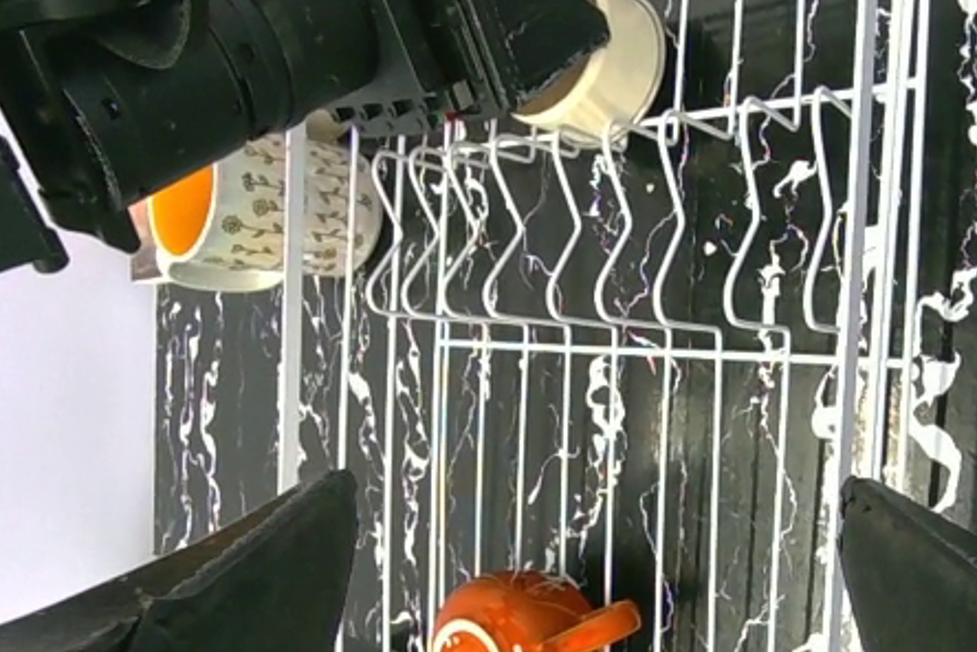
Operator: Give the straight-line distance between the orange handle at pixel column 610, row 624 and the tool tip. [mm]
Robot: That's about 261 mm.
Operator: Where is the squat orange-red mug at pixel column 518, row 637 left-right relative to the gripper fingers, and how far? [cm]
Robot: Roughly 3.6 cm left.
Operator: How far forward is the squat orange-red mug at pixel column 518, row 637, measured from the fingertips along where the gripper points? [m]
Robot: That'd be 0.083 m.
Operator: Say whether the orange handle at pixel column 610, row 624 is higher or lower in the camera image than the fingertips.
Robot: The orange handle at pixel column 610, row 624 is lower in the camera image.
